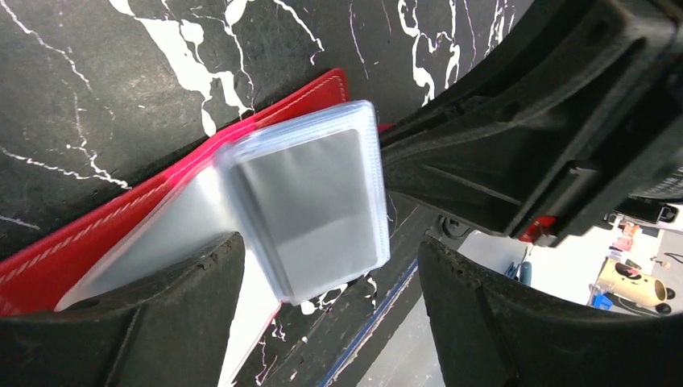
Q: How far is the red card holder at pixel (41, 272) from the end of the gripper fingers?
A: Estimated at 9.8 centimeters.
